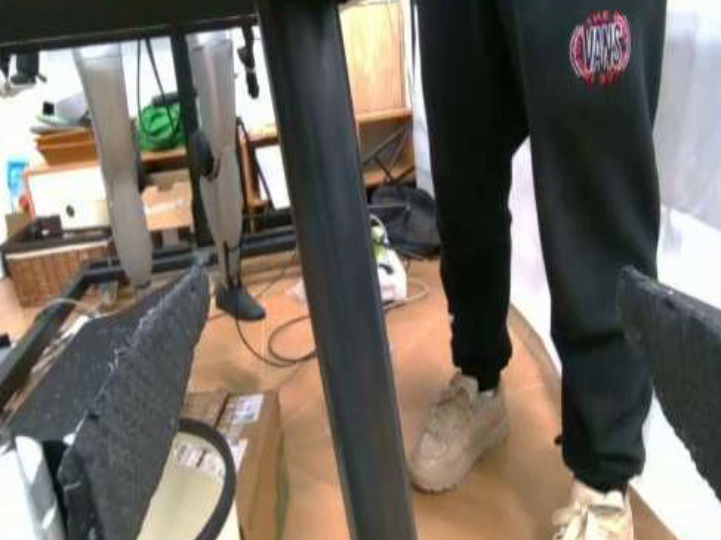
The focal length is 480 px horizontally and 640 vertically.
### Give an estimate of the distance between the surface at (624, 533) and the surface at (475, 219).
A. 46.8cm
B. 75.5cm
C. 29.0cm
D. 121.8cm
A.

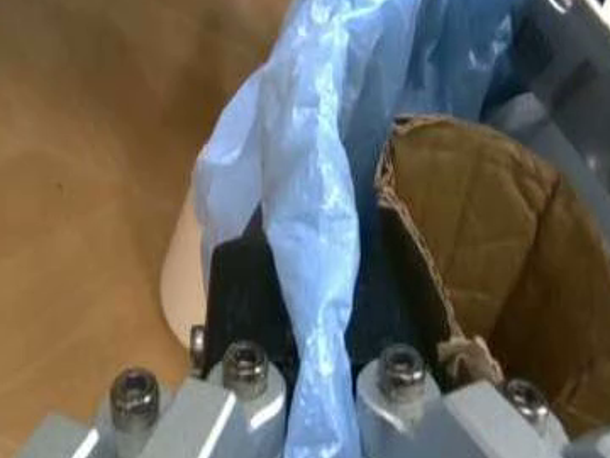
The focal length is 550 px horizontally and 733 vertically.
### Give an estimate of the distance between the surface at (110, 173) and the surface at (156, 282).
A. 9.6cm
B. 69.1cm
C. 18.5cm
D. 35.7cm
C.

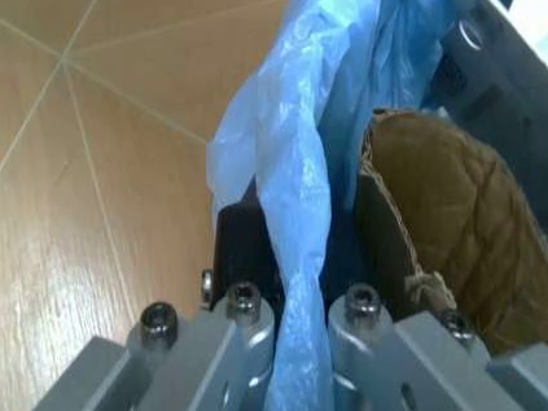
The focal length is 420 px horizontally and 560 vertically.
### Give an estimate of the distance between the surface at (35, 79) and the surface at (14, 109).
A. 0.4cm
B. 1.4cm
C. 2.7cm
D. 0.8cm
C.

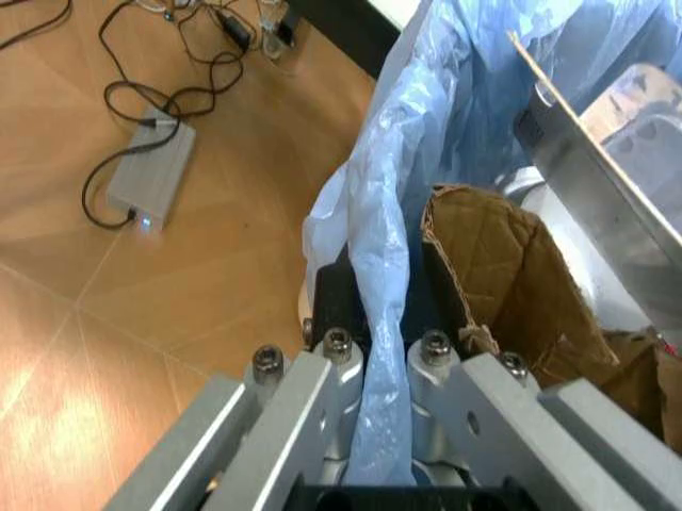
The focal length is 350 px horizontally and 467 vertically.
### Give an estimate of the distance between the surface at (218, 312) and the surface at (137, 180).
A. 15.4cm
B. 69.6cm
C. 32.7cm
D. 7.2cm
C.

